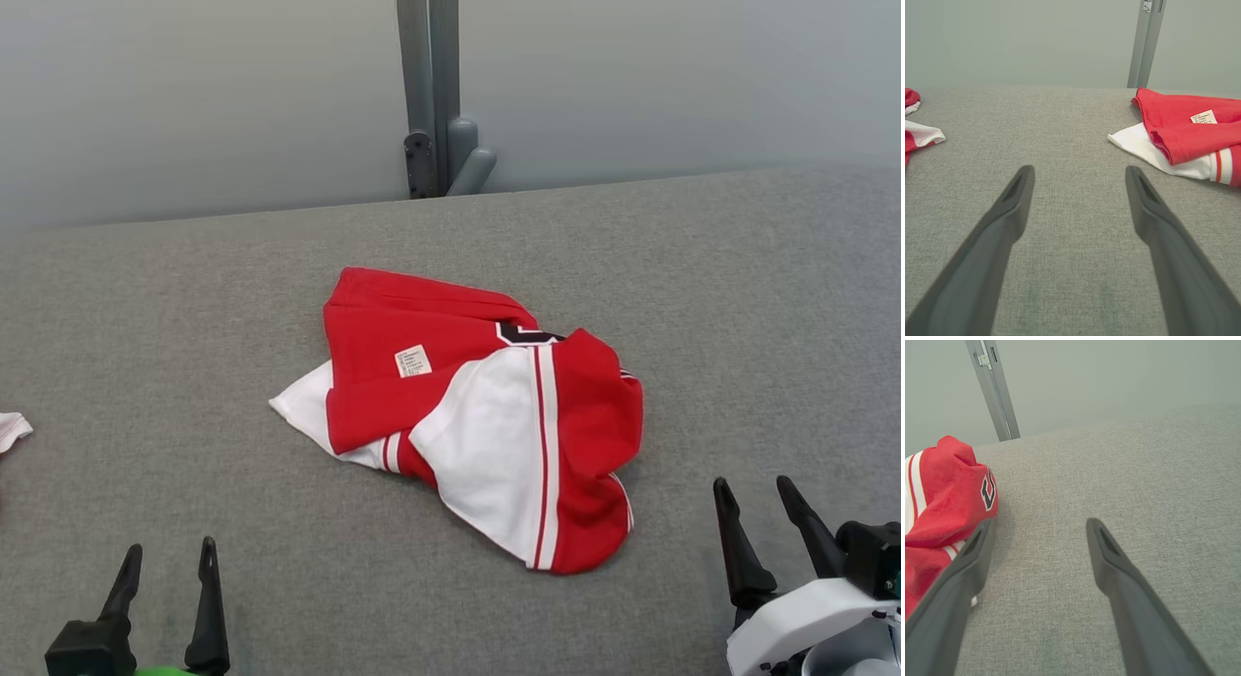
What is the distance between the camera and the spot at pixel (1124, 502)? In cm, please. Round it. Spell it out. Twenty-three centimetres
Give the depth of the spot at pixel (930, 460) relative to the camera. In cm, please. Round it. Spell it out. Fifteen centimetres
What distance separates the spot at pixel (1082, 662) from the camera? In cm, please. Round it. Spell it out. Fourteen centimetres
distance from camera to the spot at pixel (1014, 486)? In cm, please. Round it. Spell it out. Twenty-seven centimetres
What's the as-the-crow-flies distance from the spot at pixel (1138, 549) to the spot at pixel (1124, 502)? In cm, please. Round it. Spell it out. Six centimetres
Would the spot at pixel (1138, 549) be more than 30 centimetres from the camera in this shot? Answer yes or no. No
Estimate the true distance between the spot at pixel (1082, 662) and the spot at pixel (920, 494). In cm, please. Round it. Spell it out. Sixteen centimetres
